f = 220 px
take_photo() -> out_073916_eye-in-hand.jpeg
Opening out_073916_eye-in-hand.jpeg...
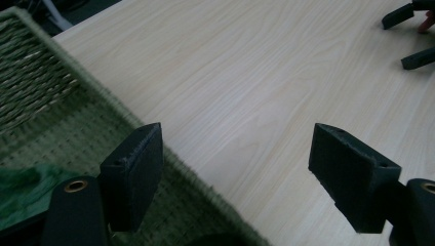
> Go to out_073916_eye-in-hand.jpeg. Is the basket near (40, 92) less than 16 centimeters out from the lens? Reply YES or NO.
NO
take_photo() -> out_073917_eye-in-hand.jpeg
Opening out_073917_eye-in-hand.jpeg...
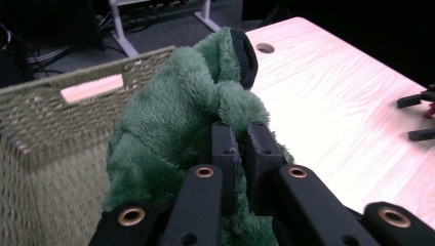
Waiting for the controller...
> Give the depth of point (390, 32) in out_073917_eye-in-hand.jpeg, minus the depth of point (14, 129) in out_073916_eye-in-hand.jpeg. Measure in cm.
85.3 centimeters
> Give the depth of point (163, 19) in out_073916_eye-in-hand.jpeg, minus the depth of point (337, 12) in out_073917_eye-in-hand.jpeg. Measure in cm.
-96.2 centimeters
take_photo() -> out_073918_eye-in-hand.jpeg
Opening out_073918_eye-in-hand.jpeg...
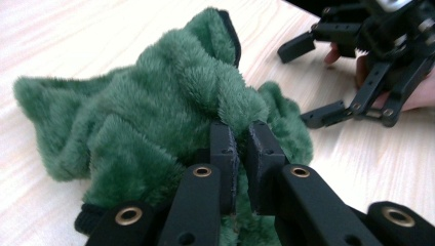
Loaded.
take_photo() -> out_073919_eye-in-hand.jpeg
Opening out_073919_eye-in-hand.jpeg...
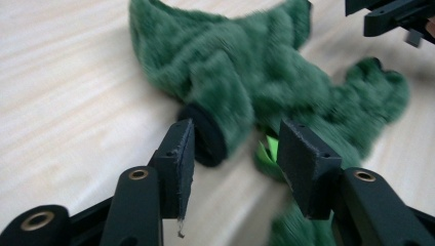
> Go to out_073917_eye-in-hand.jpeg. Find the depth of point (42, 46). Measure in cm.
150.5 centimeters
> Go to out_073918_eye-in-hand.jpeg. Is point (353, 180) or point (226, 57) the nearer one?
point (226, 57)
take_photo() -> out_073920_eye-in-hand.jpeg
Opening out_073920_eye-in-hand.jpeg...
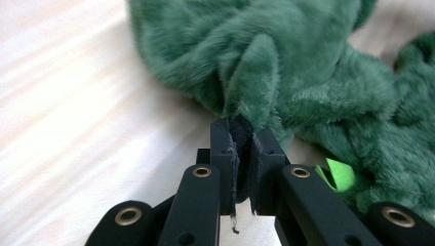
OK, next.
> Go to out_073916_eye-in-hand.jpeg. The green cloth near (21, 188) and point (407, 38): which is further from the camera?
point (407, 38)
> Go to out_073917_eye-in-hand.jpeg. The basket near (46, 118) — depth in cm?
30.8 centimeters
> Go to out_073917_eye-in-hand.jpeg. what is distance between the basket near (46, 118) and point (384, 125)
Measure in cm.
60.2 centimeters
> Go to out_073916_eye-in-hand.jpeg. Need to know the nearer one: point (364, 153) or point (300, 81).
point (364, 153)
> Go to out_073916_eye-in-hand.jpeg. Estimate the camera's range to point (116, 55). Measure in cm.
33.9 centimeters
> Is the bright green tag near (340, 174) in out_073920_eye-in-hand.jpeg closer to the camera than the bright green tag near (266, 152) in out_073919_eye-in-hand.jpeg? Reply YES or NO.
YES
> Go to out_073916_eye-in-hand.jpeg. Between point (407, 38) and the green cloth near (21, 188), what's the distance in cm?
57.3 centimeters
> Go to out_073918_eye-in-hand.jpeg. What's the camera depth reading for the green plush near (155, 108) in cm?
10.5 centimeters
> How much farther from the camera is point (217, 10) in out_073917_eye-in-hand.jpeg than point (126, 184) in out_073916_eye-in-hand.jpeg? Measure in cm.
209.4 centimeters
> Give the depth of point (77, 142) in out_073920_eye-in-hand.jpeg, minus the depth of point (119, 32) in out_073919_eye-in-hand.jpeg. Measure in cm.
-9.1 centimeters
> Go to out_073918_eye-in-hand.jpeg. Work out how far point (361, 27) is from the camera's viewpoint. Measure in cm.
20.5 centimeters
